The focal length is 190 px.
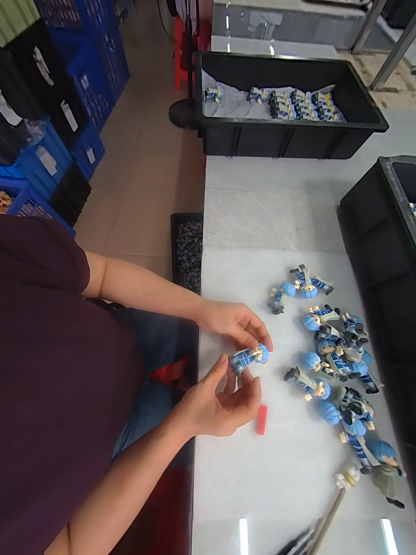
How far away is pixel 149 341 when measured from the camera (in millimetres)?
508

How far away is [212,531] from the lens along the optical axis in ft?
0.779

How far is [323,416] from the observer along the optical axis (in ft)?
0.892

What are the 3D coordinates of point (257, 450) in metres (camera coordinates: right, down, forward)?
(0.070, 0.249, 0.267)

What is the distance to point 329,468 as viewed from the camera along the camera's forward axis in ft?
0.868

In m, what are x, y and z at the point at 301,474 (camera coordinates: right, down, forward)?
(0.130, 0.275, 0.260)

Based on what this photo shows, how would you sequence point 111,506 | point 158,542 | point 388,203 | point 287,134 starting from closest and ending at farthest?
point 111,506 < point 388,203 < point 287,134 < point 158,542

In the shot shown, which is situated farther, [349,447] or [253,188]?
[253,188]

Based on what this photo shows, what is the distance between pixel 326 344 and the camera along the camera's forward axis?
1.010 ft

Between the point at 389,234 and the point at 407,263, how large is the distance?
0.206 ft

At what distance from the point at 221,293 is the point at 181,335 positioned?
0.243 metres

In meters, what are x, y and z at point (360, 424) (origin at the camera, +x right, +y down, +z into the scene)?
(0.217, 0.210, 0.265)

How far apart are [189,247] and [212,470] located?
105.8 cm

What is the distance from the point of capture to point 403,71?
762 millimetres

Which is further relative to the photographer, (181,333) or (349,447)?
(181,333)

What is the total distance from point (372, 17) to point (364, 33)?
3.9 cm

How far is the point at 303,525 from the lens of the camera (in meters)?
0.242

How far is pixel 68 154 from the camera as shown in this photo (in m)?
1.166

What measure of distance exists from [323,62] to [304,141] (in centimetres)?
34.2

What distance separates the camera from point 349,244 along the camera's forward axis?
1.321 feet

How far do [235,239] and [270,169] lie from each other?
0.244 metres

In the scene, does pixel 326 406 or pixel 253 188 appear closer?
pixel 326 406

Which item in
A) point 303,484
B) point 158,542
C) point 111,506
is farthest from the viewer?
point 158,542
